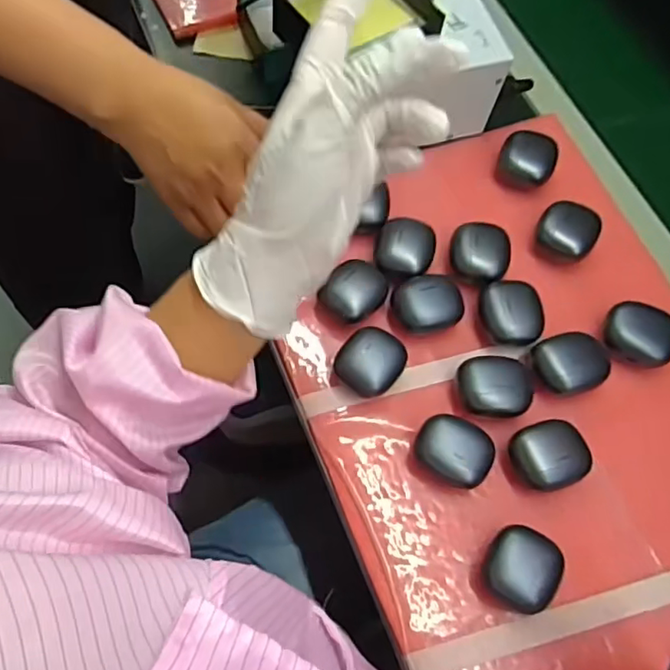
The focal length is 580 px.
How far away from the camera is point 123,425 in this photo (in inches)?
11.72

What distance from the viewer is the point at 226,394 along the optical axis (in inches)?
12.28

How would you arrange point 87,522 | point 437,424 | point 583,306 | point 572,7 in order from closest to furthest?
point 87,522, point 437,424, point 583,306, point 572,7

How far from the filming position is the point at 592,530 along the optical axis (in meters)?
0.450

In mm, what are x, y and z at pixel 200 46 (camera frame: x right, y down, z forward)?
(-152, -309, 659)

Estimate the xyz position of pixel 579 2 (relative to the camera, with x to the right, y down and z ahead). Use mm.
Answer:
(308, -423, 858)

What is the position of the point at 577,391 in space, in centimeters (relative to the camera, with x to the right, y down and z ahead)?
(18.9, 4.9, 48.7)

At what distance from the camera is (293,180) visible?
0.260 meters

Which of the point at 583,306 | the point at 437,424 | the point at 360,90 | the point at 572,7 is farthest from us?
the point at 572,7

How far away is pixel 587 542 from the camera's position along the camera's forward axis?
0.447 meters

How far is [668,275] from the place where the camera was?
57.8 centimetres

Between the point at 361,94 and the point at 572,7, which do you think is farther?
the point at 572,7

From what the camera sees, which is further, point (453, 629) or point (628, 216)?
point (628, 216)

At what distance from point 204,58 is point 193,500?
2.410 ft

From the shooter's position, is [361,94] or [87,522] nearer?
[87,522]

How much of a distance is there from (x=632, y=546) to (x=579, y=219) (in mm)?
275

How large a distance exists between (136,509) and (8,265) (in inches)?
33.14

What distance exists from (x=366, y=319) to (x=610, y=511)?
24.0 cm

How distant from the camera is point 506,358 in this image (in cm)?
48.9

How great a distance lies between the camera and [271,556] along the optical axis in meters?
0.527

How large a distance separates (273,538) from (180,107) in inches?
15.29

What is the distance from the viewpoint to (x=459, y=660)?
0.395 m

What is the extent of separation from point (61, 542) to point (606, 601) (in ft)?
1.260
